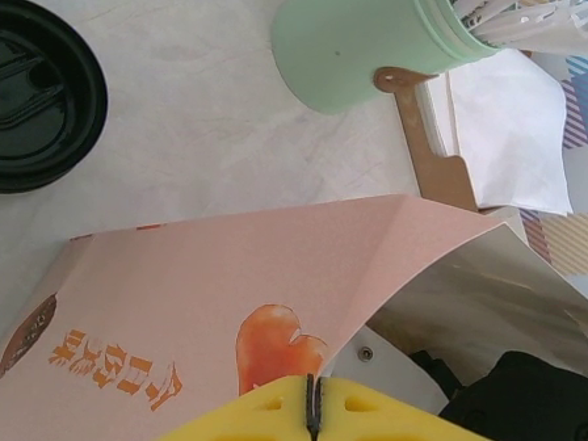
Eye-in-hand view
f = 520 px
1. Is the robot's tool lined up with the mint mug, allowing 2.4 centimeters of error?
(A) Yes
(B) No
B
2. Estimate the sideways and vertical offset of the loose lid from the gripper's line of sight.
(A) left 15 centimeters, up 1 centimeter
(B) right 15 centimeters, up 1 centimeter
A
3. distance from fingertips to the paper bag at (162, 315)?
(A) 17 centimeters
(B) 2 centimeters
(C) 4 centimeters
(D) 9 centimeters
D
4. Tell me how much farther the gripper must advance to line up with the mint mug.
(A) 56 centimeters
(B) 17 centimeters
(C) 31 centimeters
C
